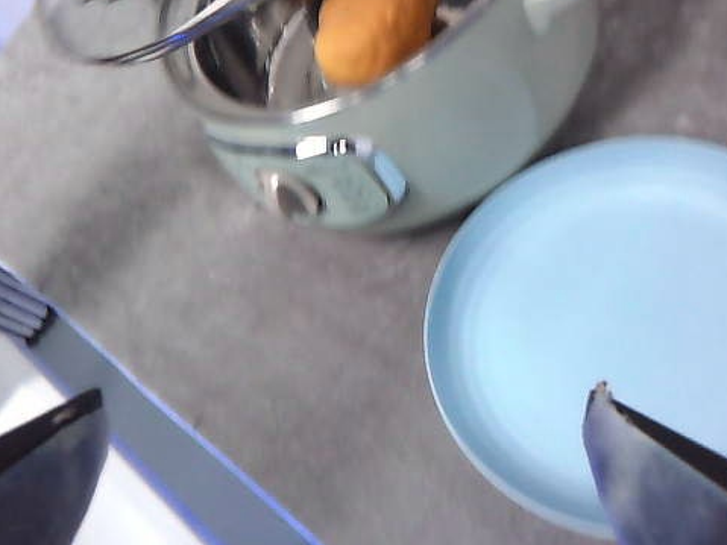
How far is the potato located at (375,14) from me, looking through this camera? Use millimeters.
roughly 389 millimeters
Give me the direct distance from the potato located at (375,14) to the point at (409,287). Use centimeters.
roughly 16.1 centimeters
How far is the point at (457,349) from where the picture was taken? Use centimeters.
roughly 38.2 centimeters
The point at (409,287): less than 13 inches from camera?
no
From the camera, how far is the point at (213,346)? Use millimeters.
roughly 469 millimeters
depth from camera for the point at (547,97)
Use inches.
roughly 14.7 inches
